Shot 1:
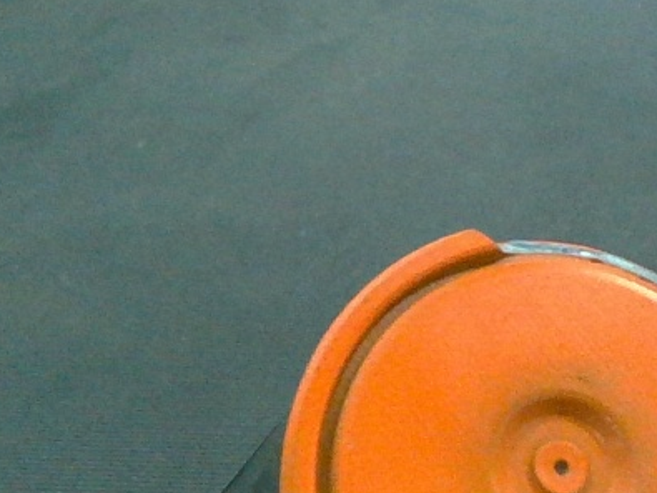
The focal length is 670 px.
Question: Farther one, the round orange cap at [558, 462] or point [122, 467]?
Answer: The more distant is point [122, 467].

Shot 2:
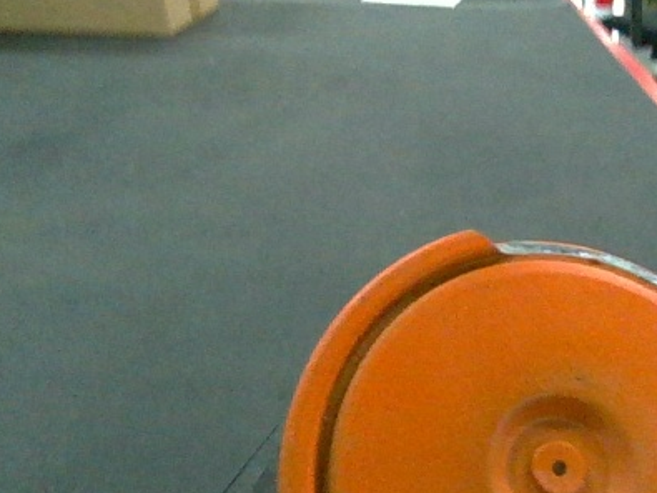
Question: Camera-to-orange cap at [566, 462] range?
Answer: Maybe 6.4 centimeters.

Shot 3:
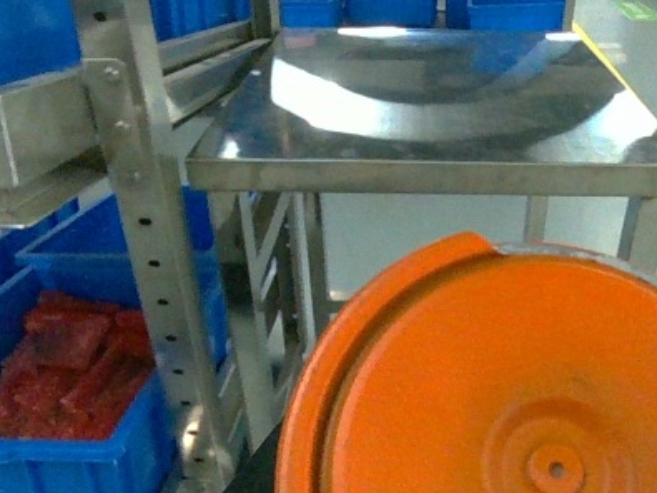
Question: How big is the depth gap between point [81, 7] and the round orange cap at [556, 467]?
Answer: Estimated 51.7 centimeters.

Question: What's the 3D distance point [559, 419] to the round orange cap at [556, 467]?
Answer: Estimated: 0.5 centimeters.

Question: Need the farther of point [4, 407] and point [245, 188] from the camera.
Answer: Point [4, 407] is deeper.

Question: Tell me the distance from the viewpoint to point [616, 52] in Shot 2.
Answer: Maybe 107.6 centimeters.

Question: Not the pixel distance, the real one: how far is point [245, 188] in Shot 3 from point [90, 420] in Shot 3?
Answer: 43.2 centimeters or so.

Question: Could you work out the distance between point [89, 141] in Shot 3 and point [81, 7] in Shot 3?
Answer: Around 11.3 centimeters.

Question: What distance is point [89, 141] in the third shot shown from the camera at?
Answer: Approximately 62.3 centimeters.

